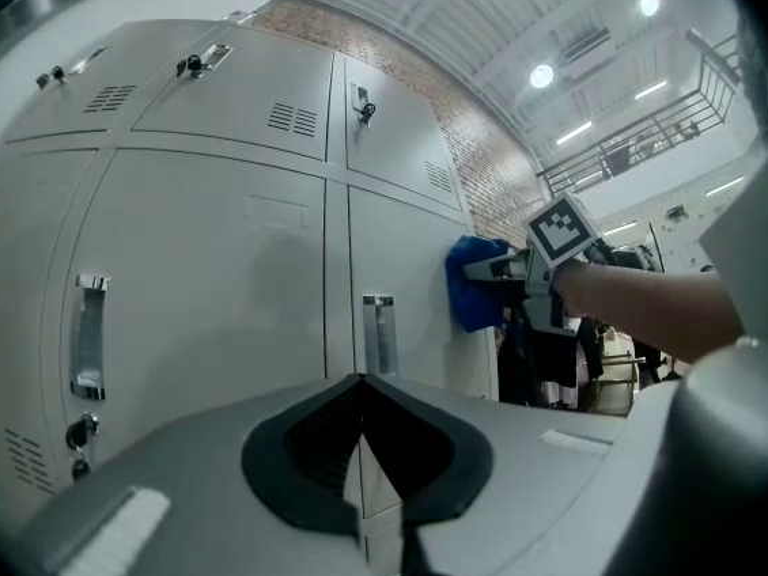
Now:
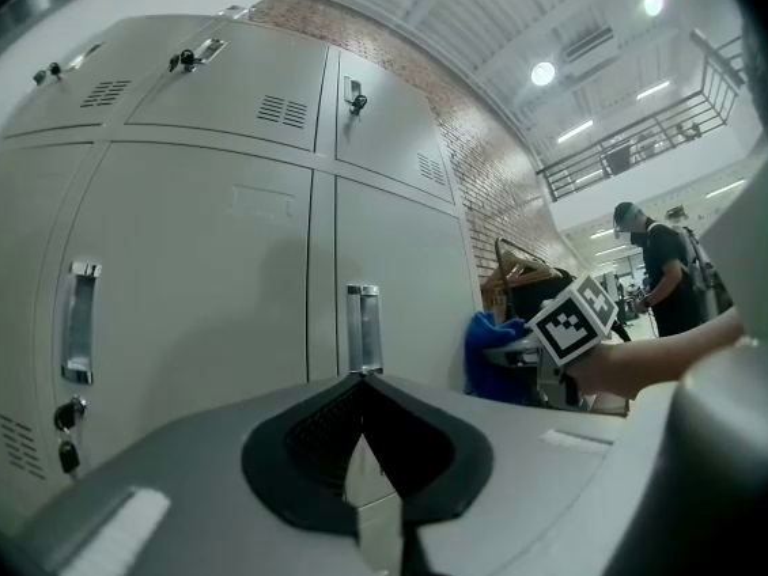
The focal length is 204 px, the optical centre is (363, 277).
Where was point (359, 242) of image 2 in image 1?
[373, 252]
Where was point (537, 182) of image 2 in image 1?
[538, 185]
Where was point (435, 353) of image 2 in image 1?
[447, 361]
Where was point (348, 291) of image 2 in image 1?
[364, 302]
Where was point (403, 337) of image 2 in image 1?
[416, 346]
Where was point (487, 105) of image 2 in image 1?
[486, 108]
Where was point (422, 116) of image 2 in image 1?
[427, 122]
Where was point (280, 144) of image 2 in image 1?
[292, 153]
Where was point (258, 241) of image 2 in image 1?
[274, 252]
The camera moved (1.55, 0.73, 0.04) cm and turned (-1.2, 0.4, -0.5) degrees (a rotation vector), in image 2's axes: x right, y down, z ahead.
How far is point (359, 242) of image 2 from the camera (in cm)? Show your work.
In image 1: (373, 252)
Lens distortion: small
With the camera's turn undone = (373, 252) rotated by (1.2, -0.4, 0.5) degrees = (372, 248)
Disparity in x = 372 - 359 = 13 px
Pixels from centre = 372 - 363 = 9 px
Depth = (focal length * move right - pixels from centre * move ahead) / disparity = (204 * 1.55 - 9 * 0.04) / 13 = (316.2 - 0.36) / 13 = 315.84 / 13 = 24.3 cm
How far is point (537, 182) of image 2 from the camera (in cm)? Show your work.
In image 1: (538, 185)
Lens distortion: too large to triangulate
Estimated depth ~ 324.8 cm
